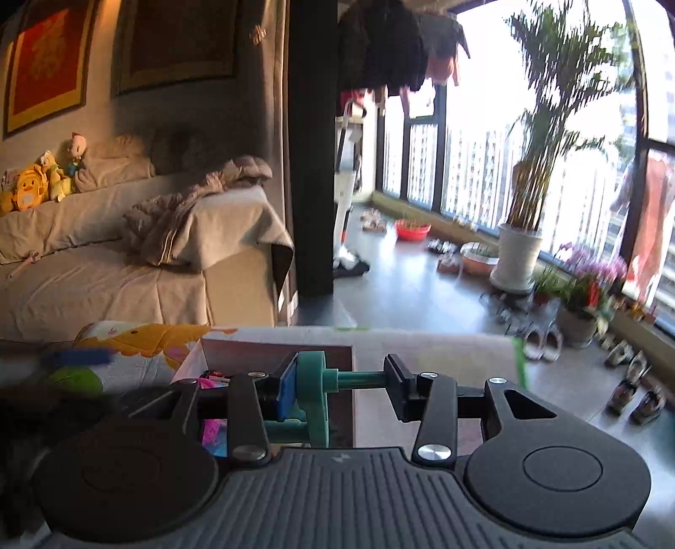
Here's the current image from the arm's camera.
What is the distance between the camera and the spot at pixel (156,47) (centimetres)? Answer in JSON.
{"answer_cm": 112.2}
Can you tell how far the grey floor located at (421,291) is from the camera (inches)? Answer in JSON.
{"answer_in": 73.9}
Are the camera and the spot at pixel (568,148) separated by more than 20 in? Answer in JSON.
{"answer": true}
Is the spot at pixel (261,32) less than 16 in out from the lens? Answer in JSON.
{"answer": false}
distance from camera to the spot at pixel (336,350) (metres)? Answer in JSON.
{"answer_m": 0.356}
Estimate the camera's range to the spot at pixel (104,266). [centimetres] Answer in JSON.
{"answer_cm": 93.4}
